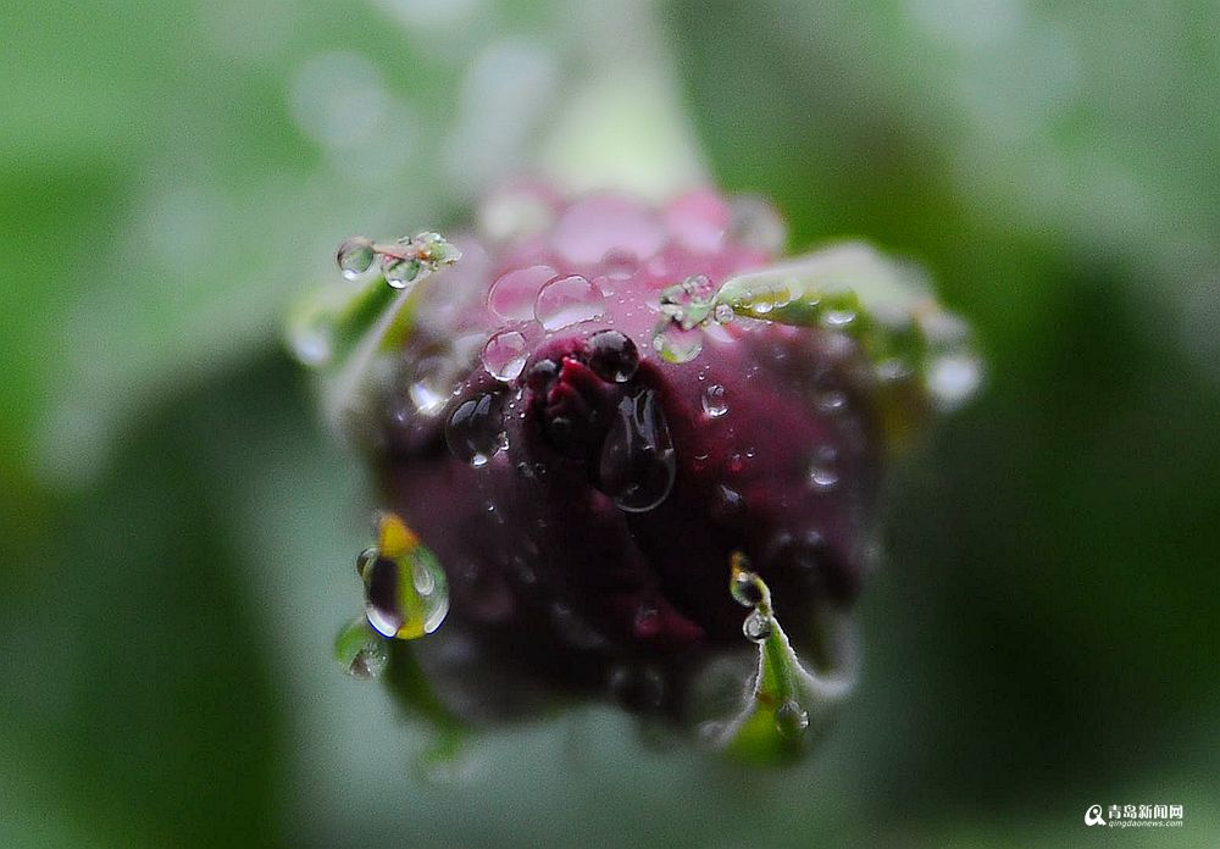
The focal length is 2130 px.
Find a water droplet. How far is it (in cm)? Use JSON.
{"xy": [638, 455], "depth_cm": 6.2}
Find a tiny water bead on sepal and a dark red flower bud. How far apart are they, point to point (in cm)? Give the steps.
Tiny water bead on sepal: at (401, 583), depth ≈ 6.5 cm
Dark red flower bud: at (635, 451), depth ≈ 6.2 cm
Gap in the image plane ≈ 0.8 cm
Depth gap = 6.5 - 6.2 = 0.3 cm
Distance = √(gap in the image plane² + depth gap²) = √(0.8² + 0.3²) = 0.9 cm
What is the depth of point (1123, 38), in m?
0.097
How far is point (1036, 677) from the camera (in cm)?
9.9
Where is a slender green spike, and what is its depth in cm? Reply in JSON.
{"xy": [775, 686], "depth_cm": 6.5}
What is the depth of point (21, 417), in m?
0.092
